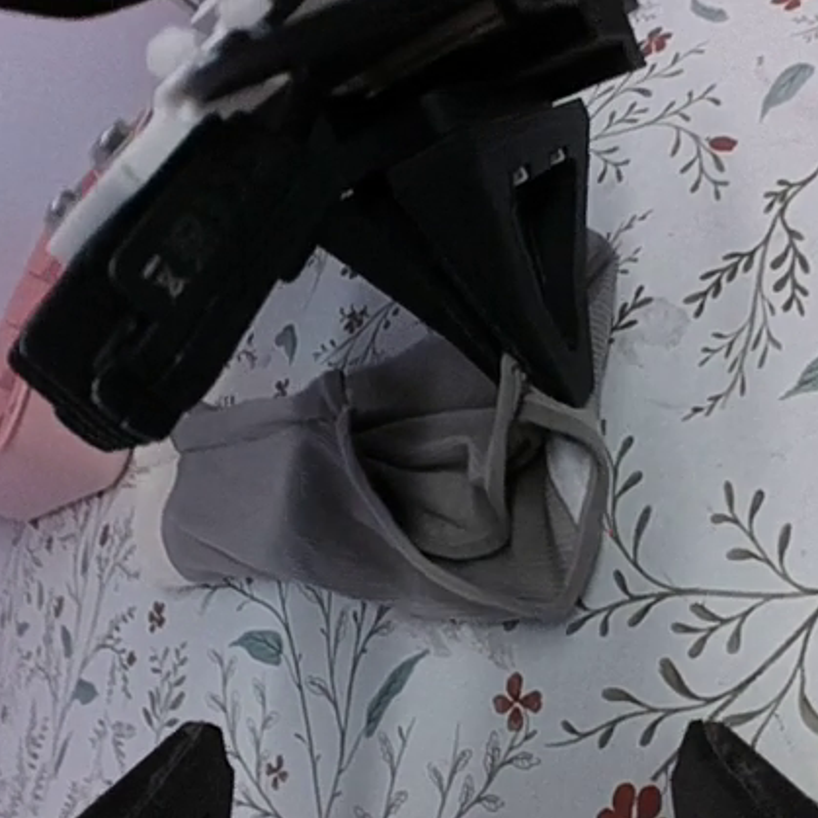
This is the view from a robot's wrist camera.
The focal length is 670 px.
Say someone nudges the pink divided tray at (16,465) straight away from the middle of the picture. Would it slide right or left?
=> left
In normalised coordinates running from -1 at the left edge to +1 at the right edge, is the pink divided tray at (16,465)'s horizontal coordinate negative or positive?
=> negative
